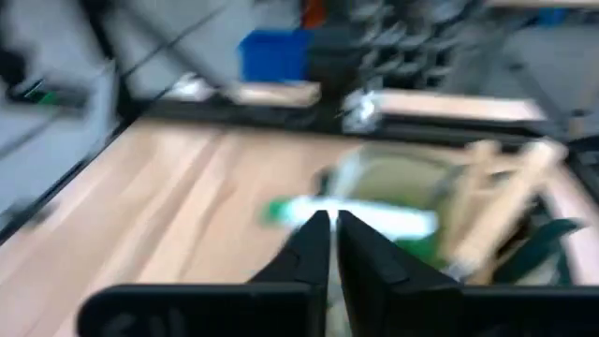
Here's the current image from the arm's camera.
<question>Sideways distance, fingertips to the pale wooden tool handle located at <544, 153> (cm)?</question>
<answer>16 to the right</answer>
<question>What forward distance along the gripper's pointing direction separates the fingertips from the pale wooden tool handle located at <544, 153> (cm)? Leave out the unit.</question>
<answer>11</answer>
